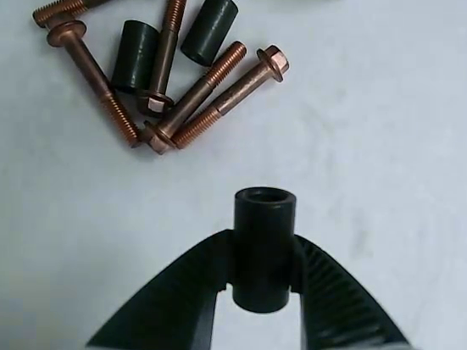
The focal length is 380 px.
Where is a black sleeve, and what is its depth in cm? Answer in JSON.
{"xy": [263, 231], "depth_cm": 12.4}
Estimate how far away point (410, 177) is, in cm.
21.8
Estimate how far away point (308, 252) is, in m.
0.130
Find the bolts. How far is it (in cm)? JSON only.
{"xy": [208, 92], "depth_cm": 20.3}
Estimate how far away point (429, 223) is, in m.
0.219
